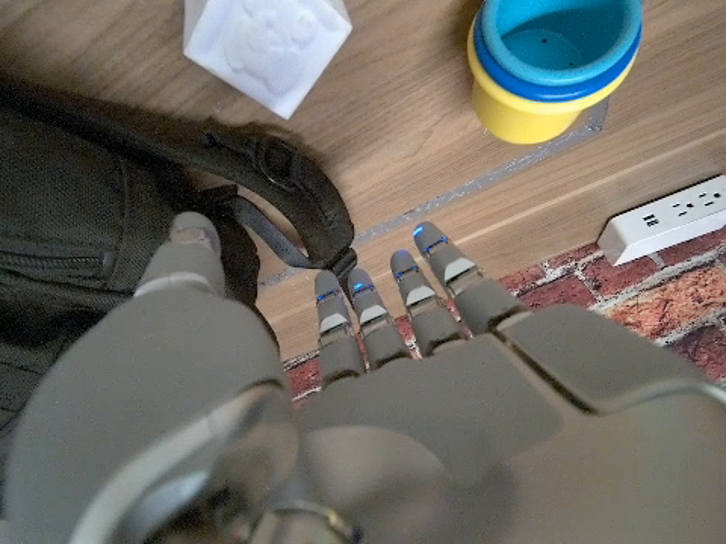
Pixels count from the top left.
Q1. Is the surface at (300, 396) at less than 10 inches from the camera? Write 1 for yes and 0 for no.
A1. 0

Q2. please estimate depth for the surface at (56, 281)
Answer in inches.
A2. 5.7

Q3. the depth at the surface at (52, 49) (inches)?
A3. 6.8

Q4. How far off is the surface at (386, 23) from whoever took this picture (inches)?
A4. 8.1

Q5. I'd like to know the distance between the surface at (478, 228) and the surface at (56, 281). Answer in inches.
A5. 15.8

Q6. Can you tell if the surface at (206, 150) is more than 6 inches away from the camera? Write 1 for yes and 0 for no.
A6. 1

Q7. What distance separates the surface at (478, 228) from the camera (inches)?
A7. 16.8

